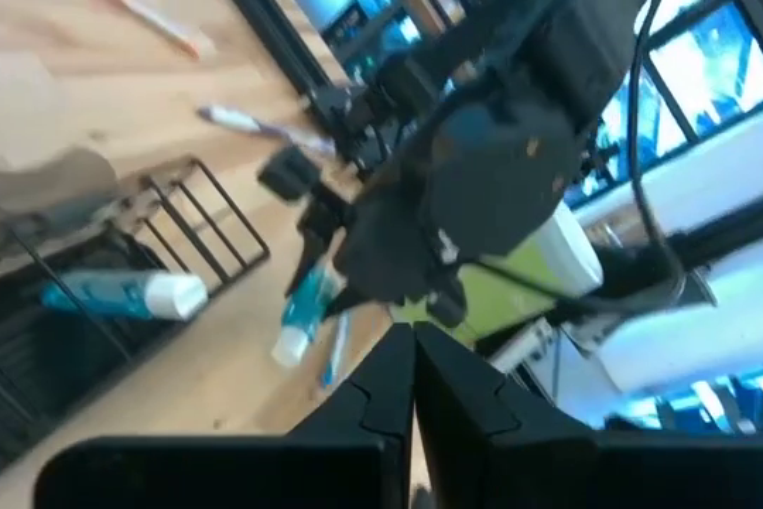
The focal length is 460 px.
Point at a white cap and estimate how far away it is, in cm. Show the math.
Location: (175, 290)
Opposite edges: (144, 295), (206, 298)
Span in pixels = √((206 - 144)² + (298 - 295)²) = 62 px
True span ≈ 3.0 cm
Depth = focal length · true span / span in pixels = 460 · 3.0 / 62 = 22.3 cm
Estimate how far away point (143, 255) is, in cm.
32.1
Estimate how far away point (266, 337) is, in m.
0.380
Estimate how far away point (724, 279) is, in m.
3.877
